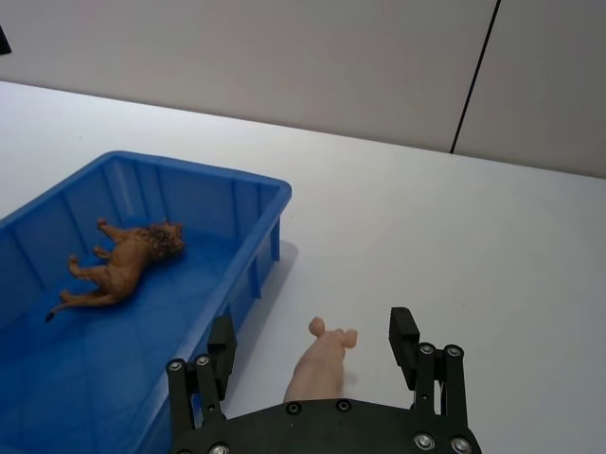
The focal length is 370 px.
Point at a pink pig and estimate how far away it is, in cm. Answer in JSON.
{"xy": [321, 363], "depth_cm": 20.9}
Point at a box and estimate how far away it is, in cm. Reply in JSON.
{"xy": [190, 167], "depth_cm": 32.7}
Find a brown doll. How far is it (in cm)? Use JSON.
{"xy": [124, 266], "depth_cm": 28.9}
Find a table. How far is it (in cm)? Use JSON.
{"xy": [454, 237], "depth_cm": 37.5}
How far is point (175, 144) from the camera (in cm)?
50.9
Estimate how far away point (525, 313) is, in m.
0.301
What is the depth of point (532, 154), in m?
0.502
